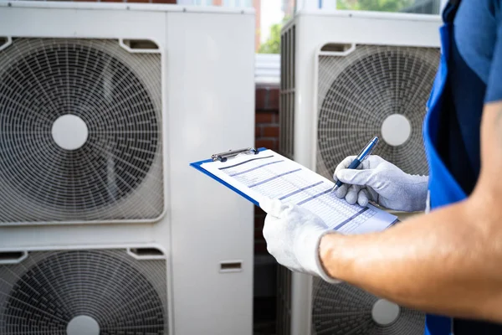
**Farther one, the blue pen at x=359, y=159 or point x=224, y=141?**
point x=224, y=141

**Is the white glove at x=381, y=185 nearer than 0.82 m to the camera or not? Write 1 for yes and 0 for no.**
0

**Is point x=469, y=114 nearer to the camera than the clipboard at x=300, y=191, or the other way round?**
point x=469, y=114

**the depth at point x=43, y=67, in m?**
1.307

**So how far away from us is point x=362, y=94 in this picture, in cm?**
140.9

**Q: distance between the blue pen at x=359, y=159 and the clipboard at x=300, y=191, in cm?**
14.1

